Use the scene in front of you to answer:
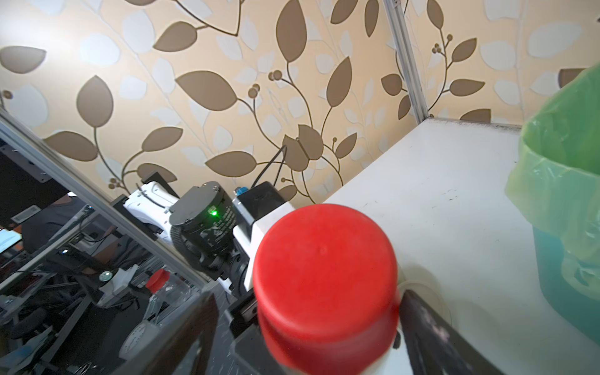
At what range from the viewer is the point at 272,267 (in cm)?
9.2

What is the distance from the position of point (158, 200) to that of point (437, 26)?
0.820 meters

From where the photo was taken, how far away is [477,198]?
1.521 ft

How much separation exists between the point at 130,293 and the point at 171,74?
1.244 m

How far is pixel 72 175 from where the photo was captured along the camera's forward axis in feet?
1.858

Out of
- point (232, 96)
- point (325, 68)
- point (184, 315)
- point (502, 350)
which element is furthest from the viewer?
point (325, 68)

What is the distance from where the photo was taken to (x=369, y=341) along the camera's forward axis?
80 mm

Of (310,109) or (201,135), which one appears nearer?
(201,135)

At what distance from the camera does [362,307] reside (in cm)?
7.8

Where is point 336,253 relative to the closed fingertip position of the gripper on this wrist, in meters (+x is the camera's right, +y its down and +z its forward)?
(0.013, -0.022, -0.003)

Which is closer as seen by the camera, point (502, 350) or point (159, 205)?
point (502, 350)

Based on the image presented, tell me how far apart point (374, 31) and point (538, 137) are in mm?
644

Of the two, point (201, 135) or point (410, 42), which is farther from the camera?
point (410, 42)

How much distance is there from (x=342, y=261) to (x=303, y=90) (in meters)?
0.670

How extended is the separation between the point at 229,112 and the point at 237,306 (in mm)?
579

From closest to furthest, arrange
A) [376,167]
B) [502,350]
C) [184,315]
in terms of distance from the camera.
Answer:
[184,315], [502,350], [376,167]

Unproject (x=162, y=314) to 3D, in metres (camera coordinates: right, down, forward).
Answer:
(-0.553, 0.474, 0.816)

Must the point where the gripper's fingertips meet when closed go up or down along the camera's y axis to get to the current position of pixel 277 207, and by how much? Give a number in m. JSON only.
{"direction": "up", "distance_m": 0.033}

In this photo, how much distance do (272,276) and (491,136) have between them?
723mm

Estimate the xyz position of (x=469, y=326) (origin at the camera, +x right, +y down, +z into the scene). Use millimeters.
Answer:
(253, 206, 323)

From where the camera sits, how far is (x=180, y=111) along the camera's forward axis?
1.964ft

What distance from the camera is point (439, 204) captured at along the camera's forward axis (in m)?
0.504

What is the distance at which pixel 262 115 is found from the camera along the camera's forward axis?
669mm

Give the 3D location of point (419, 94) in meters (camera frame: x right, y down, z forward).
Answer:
(0.432, -0.314, 0.792)

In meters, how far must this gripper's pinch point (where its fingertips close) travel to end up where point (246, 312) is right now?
0.102

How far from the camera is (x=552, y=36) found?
429mm

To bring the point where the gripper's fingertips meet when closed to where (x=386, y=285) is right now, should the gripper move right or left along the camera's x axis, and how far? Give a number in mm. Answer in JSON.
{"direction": "right", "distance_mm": 32}
